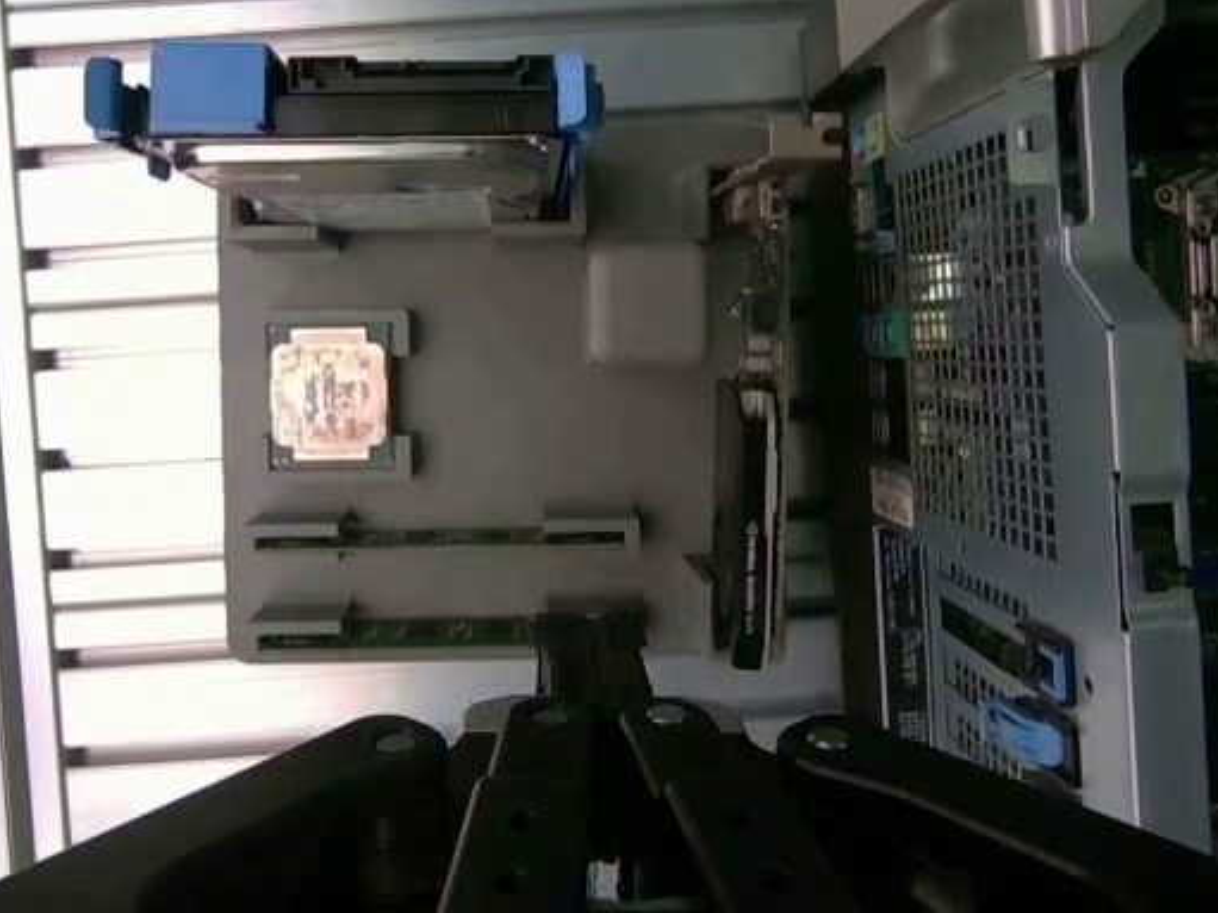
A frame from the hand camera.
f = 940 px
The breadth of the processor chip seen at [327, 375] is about 1.7 inches.
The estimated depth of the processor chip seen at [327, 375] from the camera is 13.8 inches.
